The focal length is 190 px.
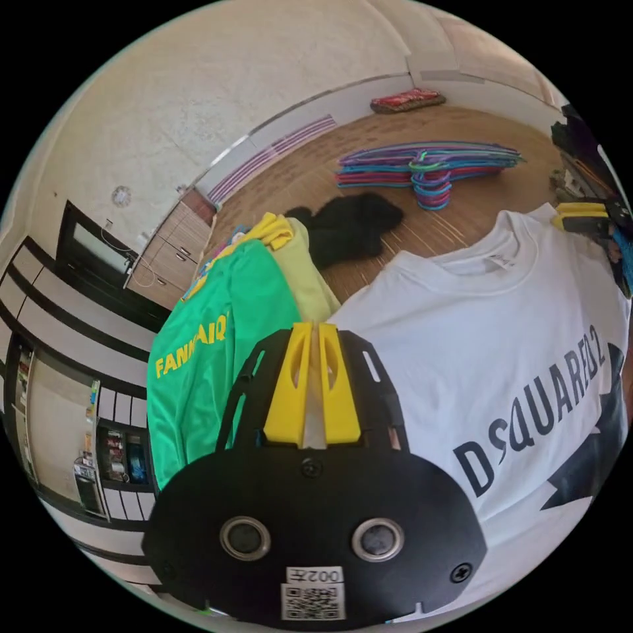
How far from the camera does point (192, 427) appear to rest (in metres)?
0.299

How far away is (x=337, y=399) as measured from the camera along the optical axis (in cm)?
7.3

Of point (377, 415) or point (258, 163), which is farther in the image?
point (258, 163)

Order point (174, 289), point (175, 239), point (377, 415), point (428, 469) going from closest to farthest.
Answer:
point (428, 469) < point (377, 415) < point (175, 239) < point (174, 289)

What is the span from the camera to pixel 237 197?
143.4 cm

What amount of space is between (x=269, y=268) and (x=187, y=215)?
68.79 inches

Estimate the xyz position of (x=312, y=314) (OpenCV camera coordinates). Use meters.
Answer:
(-0.012, -0.010, 0.294)

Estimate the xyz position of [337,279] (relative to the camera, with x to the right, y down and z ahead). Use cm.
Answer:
(3.5, -8.6, 38.3)

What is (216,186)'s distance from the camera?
1552 mm

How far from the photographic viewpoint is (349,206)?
35.2 centimetres

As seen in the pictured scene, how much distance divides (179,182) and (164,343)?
212.1cm

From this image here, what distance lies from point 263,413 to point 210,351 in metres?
0.419

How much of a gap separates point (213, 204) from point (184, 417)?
7.478 ft

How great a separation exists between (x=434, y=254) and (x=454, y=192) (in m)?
0.255

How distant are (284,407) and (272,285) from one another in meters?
0.274

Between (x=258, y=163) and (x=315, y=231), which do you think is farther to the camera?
(x=258, y=163)

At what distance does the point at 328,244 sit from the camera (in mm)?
369

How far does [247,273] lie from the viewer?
33.8 centimetres

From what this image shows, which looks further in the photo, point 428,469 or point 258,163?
point 258,163

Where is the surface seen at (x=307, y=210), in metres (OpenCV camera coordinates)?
(-0.038, -0.333, 0.501)

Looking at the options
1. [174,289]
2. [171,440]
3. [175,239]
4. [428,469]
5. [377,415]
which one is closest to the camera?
[428,469]

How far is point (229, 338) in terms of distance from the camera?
0.334m

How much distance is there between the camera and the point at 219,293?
441 mm
